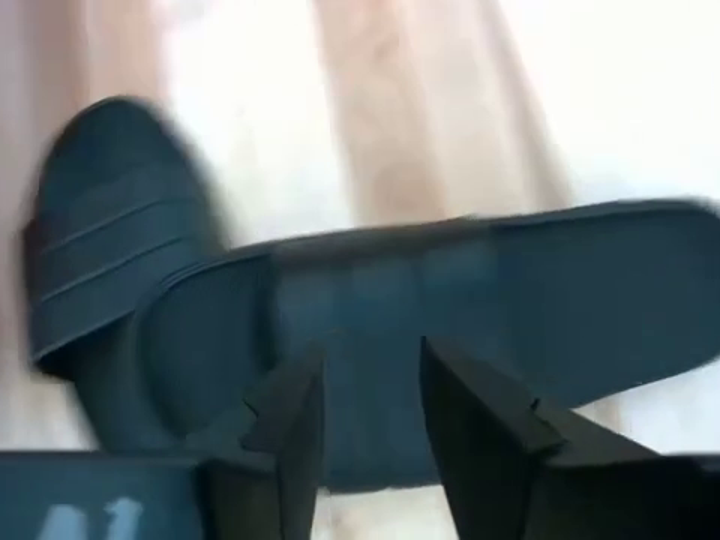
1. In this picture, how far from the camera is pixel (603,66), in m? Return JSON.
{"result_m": 0.273}
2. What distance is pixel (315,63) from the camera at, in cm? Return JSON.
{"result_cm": 27.7}
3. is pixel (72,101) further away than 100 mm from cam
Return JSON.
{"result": true}
